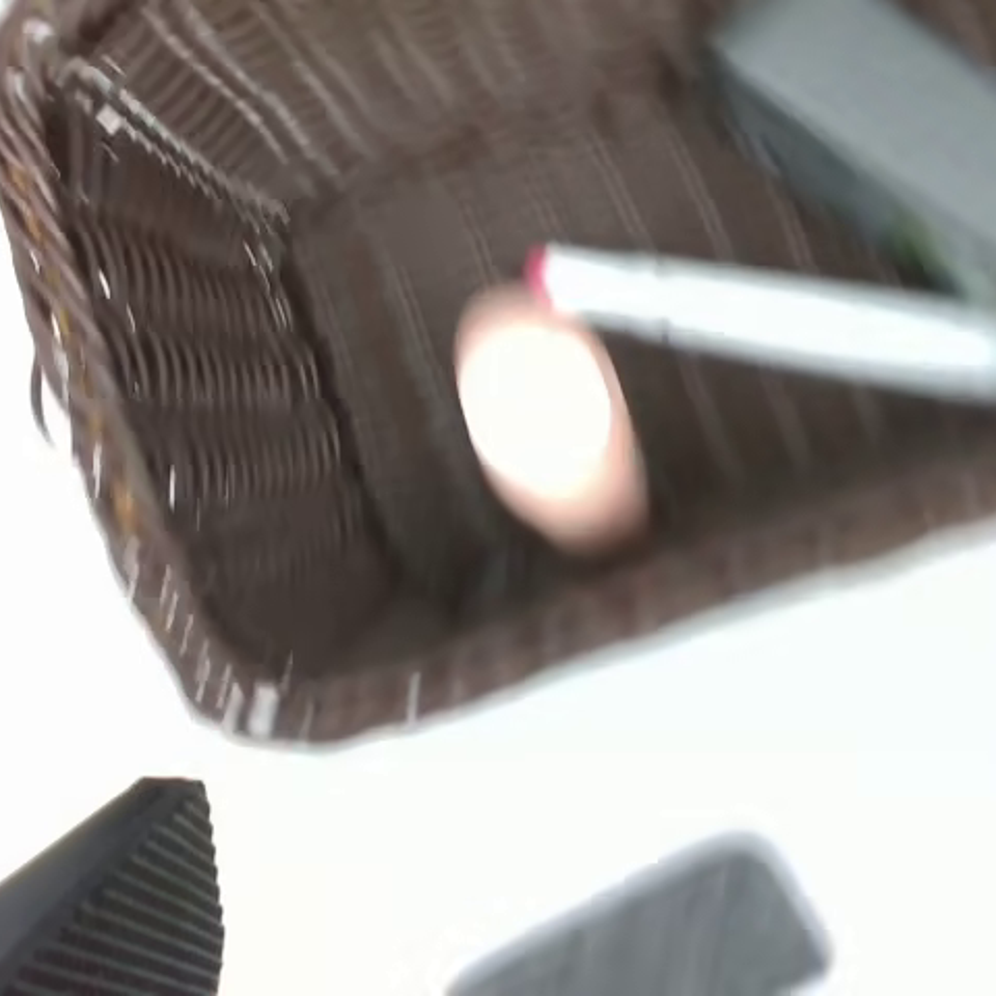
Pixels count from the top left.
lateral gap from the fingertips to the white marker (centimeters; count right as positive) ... 7.1
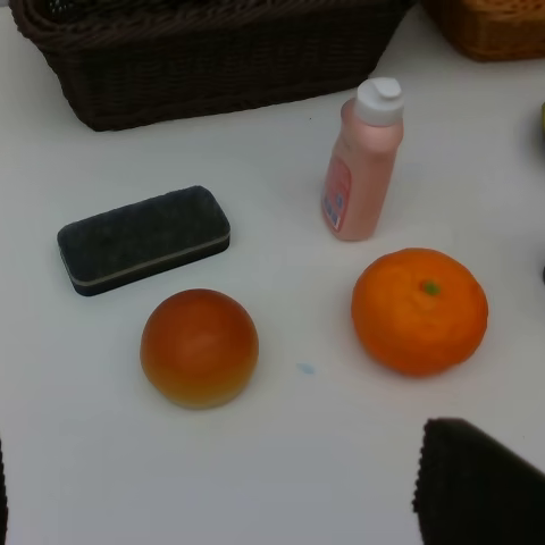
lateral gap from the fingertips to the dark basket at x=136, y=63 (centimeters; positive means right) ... -3.7
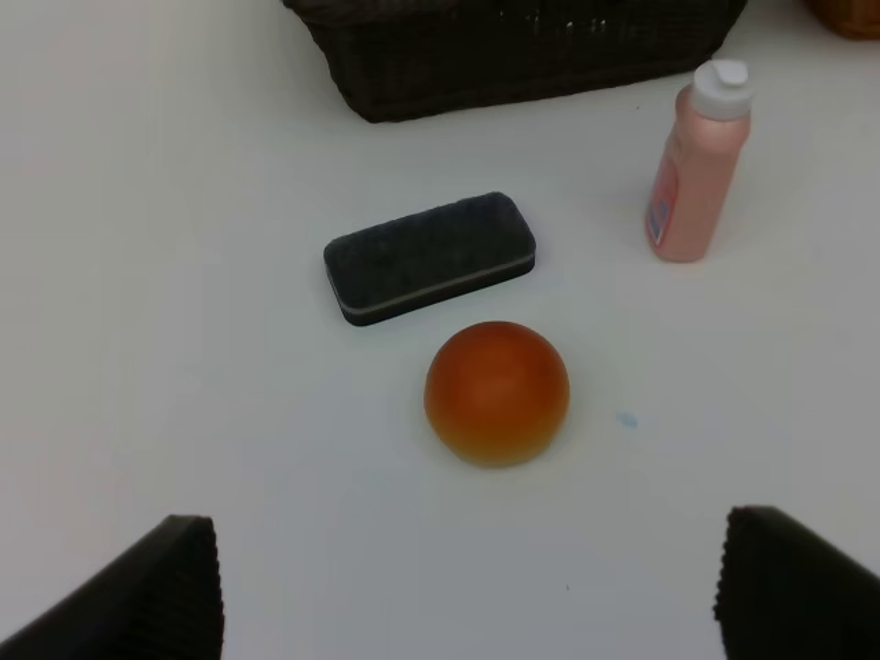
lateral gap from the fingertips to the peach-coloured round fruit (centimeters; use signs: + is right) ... 2.0
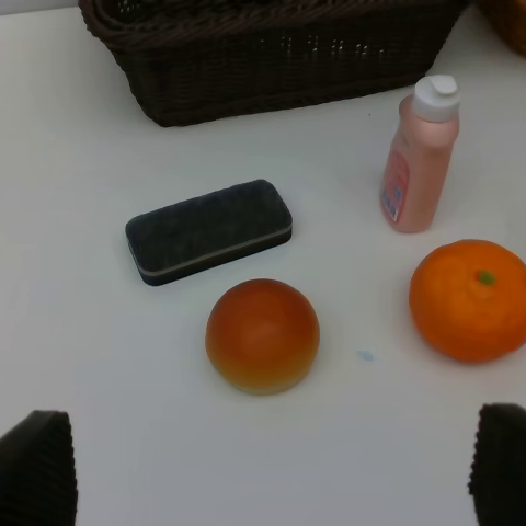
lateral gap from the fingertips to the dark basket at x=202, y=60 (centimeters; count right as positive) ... -3.7
